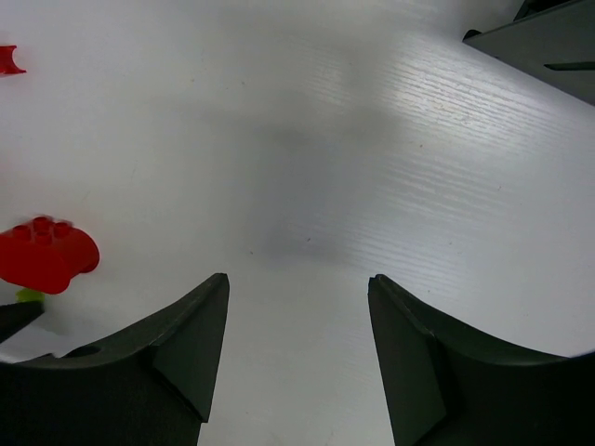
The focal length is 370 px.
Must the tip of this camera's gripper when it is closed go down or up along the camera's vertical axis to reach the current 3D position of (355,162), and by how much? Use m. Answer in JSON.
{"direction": "up", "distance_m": 0.061}

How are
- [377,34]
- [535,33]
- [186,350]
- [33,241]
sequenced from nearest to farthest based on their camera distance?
[186,350] < [535,33] < [377,34] < [33,241]

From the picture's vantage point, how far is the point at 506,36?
0.468 feet

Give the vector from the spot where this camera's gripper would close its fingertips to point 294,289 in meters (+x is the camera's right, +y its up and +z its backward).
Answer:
(-0.004, -0.022, -0.110)

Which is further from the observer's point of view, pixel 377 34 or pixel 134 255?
pixel 134 255

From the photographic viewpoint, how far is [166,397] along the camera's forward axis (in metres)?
0.080

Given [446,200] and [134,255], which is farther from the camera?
[134,255]

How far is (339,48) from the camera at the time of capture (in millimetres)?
197

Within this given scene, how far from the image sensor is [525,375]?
0.153 ft

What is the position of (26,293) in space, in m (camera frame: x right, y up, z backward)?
(-0.226, -0.053, -0.294)

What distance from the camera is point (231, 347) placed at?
11.33 inches

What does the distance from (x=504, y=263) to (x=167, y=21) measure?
0.810 feet

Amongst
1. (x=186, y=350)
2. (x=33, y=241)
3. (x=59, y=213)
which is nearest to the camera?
(x=186, y=350)

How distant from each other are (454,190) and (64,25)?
0.821 ft

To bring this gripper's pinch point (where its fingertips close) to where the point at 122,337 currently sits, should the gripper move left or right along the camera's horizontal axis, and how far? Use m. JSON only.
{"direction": "left", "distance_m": 0.039}

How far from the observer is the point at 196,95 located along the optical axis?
0.218m

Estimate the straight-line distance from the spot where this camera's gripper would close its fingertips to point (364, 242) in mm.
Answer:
99

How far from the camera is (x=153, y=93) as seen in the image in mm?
221

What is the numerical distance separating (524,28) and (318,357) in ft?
0.778

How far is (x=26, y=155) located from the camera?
25.1cm

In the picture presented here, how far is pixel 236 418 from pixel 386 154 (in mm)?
258

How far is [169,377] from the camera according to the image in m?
0.081

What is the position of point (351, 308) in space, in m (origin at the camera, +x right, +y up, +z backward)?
(0.034, -0.057, -0.258)

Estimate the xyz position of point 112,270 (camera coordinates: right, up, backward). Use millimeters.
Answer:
(-147, -33, -277)

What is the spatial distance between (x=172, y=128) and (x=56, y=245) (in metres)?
0.114

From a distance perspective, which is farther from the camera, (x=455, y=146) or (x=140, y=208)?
(x=140, y=208)

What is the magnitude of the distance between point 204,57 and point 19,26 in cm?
11.7
